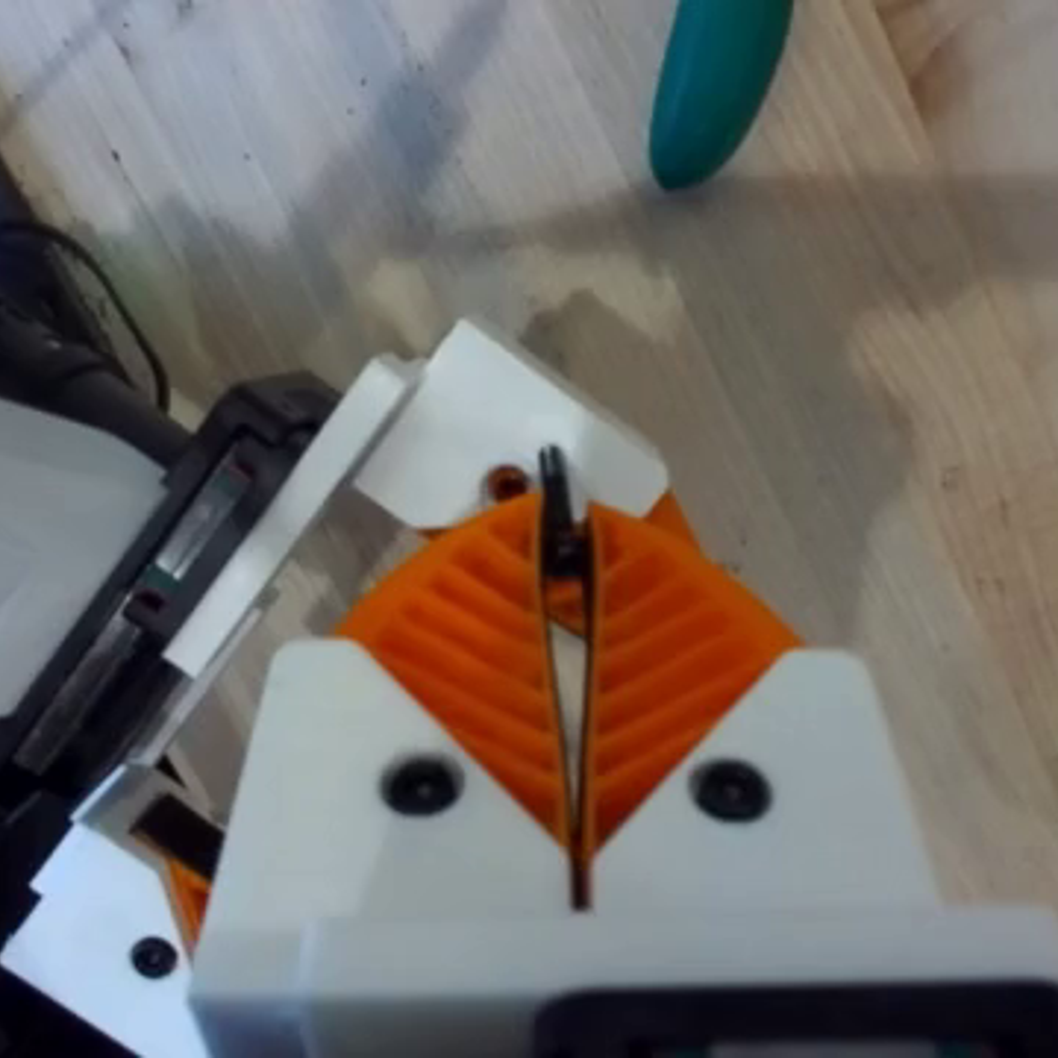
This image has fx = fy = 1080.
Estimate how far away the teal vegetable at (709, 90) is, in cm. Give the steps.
Actual size: about 3.3 cm
Edge pixels: (660, 78), (763, 104)
Size in the image = sqrt((763 - 660)^2 + (104 - 78)^2) = 106 px
Depth = focal length * actual size / size in the image = 1080 * 3.3 / 106 = 33.6 cm
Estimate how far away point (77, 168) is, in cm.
38.2
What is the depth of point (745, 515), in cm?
38.3
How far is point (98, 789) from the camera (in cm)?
23.6
